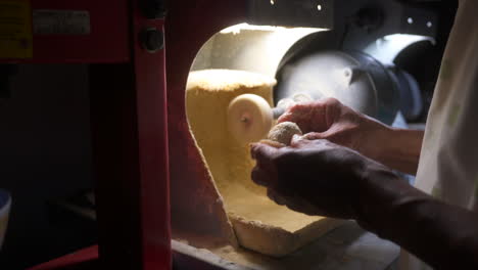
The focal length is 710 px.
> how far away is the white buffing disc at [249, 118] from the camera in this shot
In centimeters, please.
120.5 cm.
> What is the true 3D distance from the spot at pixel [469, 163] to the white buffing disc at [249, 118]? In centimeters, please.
42.1 cm.
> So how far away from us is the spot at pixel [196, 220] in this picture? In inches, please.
43.9 in.
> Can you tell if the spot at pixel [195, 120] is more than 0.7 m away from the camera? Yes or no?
Yes.
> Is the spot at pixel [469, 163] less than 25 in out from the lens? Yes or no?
No.
